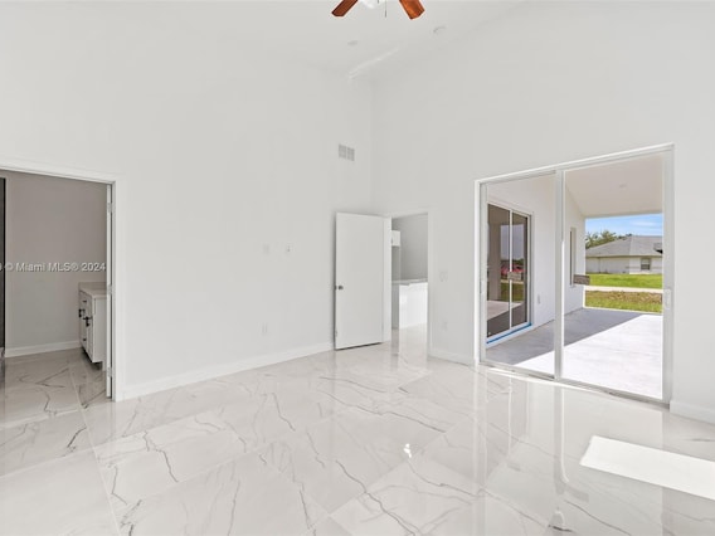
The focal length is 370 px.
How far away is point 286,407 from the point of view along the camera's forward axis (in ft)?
10.7

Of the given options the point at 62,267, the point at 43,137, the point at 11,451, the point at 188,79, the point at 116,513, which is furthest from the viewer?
the point at 62,267

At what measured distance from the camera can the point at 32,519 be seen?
1.81m

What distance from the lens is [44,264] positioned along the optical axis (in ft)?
16.3

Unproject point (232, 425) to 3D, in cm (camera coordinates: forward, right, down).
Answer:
(287, -99, 125)

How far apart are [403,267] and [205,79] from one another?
5.82 m

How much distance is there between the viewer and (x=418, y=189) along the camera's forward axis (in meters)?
5.10

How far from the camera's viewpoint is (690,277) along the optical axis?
3.11m

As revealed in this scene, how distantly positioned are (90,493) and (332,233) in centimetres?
384

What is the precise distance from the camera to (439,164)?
483cm

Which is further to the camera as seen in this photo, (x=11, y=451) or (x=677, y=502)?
(x=11, y=451)

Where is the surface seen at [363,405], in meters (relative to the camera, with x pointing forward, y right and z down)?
(3.30, 0.05, 1.24)

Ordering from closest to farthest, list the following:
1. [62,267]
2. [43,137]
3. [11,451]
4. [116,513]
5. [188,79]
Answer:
[116,513]
[11,451]
[43,137]
[188,79]
[62,267]

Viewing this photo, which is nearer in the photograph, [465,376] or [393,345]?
[465,376]

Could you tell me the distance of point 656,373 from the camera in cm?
342

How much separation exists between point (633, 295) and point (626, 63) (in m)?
2.13

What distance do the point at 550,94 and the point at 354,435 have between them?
150 inches

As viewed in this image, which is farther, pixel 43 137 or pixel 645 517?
pixel 43 137

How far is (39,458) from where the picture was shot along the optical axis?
2.36 m

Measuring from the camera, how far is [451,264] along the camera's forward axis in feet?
15.5

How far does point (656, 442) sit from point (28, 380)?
5.78m

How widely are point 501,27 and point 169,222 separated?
426 cm

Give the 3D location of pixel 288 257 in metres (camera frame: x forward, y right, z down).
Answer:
(4.72, -0.89, -0.14)
